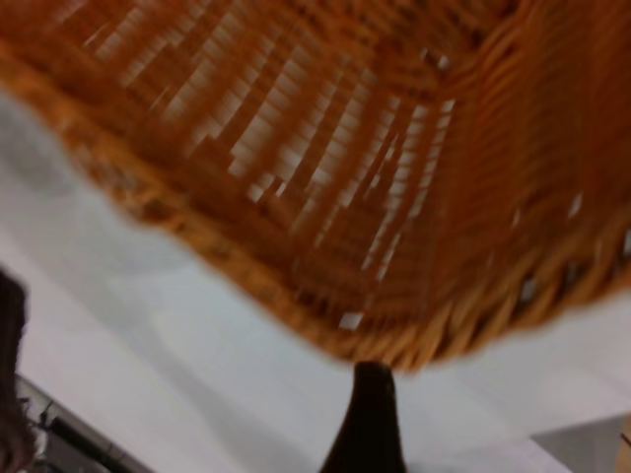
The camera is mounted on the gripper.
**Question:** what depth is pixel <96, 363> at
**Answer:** 23.0 in

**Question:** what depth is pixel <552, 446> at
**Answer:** 12.8 in

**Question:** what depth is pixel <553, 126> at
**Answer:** 5.4 in

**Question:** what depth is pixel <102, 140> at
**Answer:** 6.8 in

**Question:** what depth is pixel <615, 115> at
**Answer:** 4.7 in

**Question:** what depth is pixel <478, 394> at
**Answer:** 12.7 in

